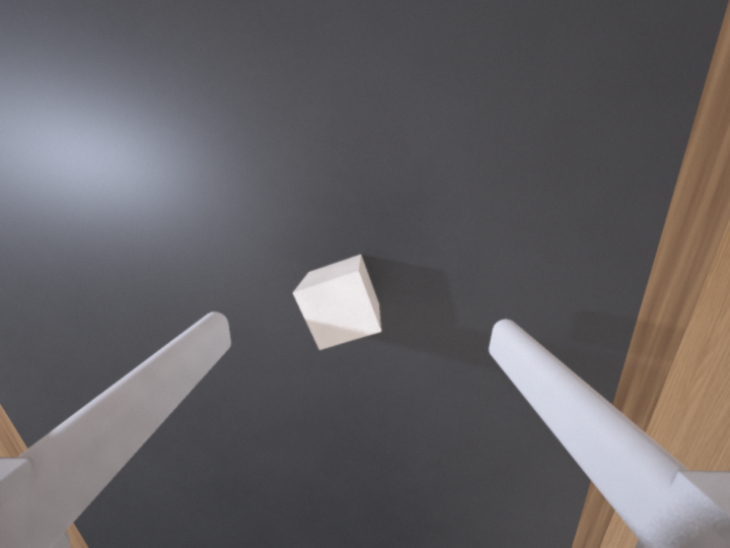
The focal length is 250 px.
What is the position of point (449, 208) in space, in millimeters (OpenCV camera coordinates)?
(42, -32, 125)

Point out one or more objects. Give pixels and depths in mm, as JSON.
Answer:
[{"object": "block", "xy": [339, 302], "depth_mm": 109}]

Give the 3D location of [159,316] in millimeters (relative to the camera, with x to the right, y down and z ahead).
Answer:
(-118, 24, 146)

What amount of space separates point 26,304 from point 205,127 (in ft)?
0.494

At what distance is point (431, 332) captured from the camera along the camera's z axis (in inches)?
5.75

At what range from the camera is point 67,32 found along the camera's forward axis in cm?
10.7

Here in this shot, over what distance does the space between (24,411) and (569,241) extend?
13.82 inches

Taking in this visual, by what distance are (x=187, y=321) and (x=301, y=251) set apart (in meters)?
0.081

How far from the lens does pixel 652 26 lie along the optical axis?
10.3 cm

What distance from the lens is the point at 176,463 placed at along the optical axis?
181 mm

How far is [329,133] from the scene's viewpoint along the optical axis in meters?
0.116

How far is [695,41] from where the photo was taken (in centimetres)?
10.4

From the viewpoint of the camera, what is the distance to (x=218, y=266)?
5.37 inches

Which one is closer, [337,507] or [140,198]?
[140,198]

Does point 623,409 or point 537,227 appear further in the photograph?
point 623,409

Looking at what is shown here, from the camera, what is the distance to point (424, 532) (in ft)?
0.654

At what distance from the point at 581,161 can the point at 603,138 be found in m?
0.012

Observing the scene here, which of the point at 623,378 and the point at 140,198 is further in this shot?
the point at 623,378
